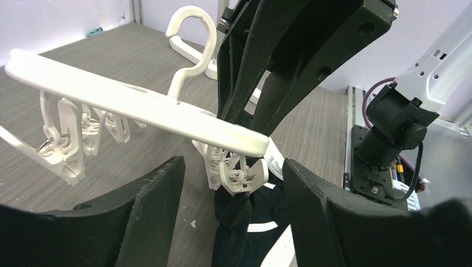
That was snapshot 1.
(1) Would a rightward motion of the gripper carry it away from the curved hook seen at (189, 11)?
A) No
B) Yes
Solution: B
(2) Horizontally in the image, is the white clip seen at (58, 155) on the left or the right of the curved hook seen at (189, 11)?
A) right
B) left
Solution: B
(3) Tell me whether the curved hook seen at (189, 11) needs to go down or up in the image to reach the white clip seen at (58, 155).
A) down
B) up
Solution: A
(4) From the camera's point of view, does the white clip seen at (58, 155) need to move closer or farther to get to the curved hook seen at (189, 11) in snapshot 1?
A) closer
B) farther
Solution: B
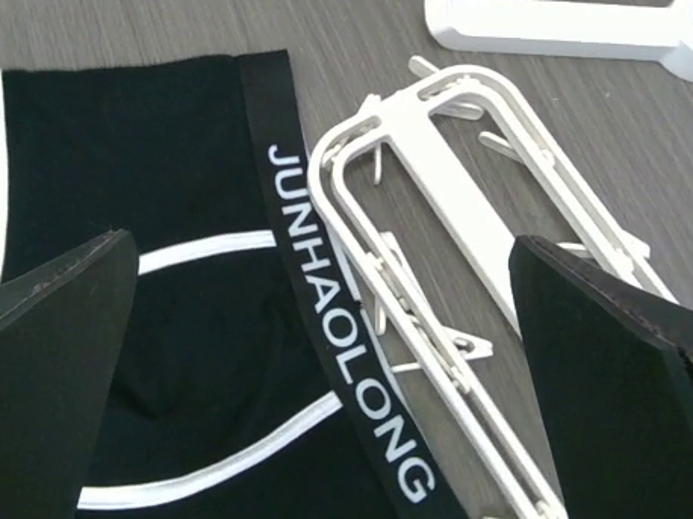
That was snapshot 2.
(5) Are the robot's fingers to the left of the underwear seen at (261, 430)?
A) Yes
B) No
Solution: B
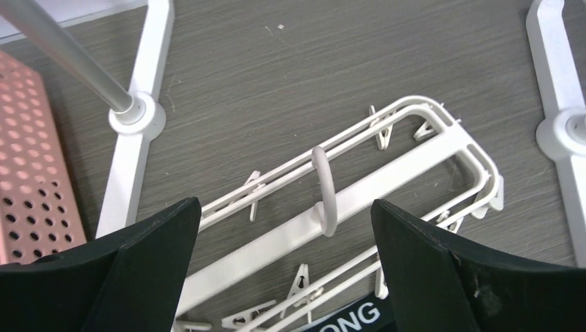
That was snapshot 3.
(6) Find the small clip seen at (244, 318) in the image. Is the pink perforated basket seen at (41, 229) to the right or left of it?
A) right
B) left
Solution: B
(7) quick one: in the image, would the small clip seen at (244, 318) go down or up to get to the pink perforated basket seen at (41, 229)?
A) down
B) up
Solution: B
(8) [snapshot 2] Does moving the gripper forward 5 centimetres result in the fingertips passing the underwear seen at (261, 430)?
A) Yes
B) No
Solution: A
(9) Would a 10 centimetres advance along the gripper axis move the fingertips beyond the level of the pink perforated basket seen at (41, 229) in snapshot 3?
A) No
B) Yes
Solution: B
